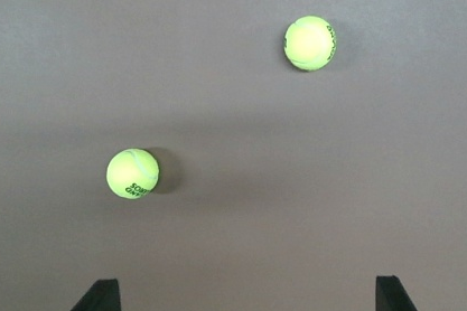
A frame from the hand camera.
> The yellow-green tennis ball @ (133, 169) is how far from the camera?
569 mm.
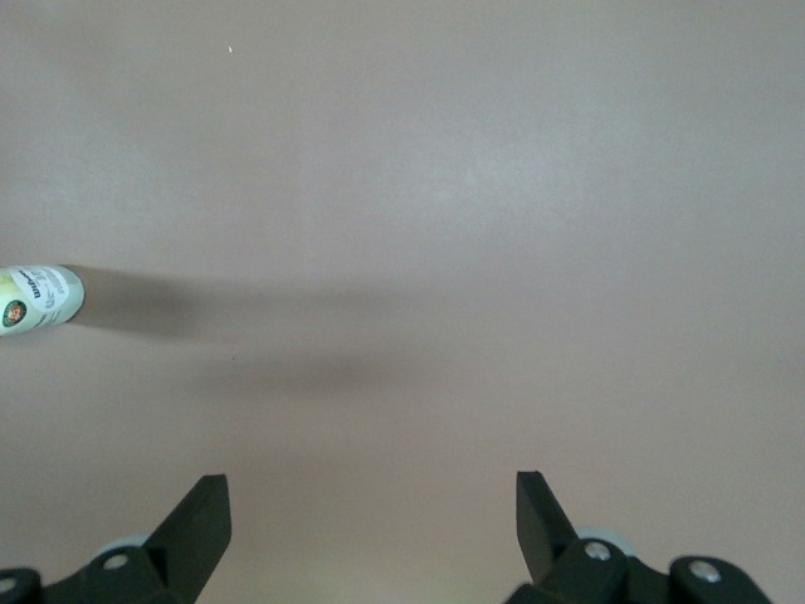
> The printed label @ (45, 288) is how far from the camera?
533 mm.
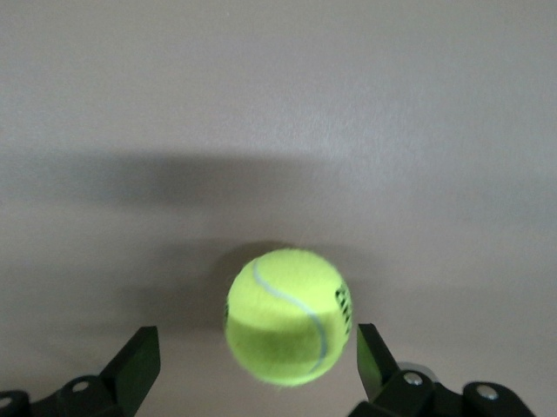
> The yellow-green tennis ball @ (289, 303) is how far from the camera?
152 mm.
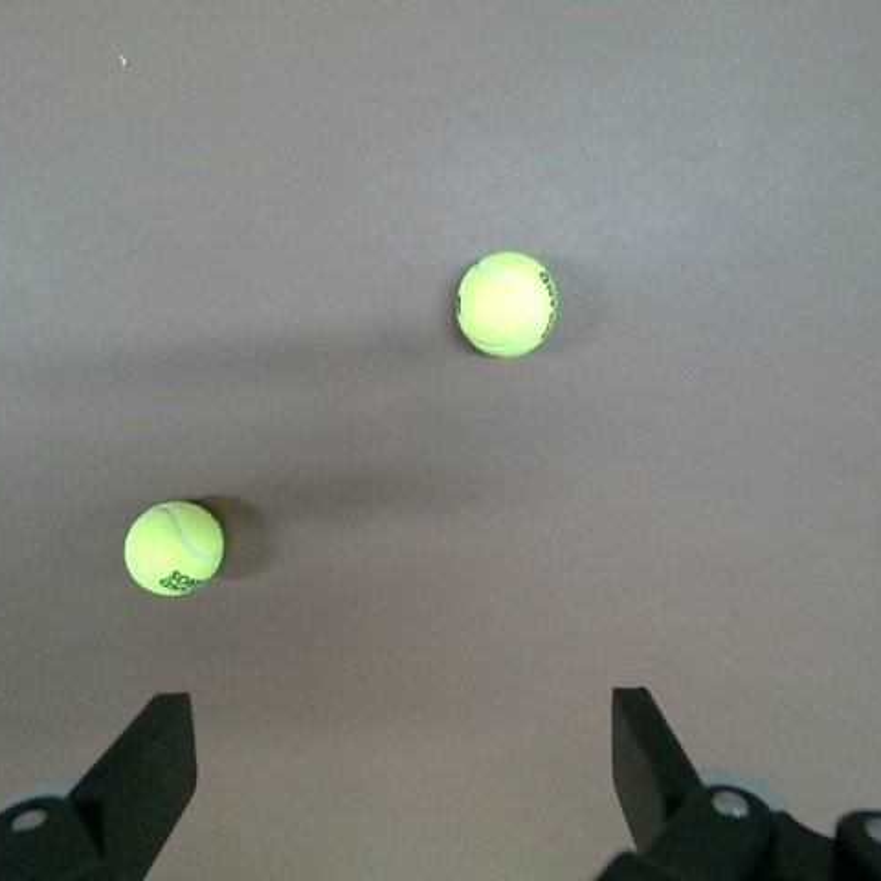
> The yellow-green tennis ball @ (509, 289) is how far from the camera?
445 mm.
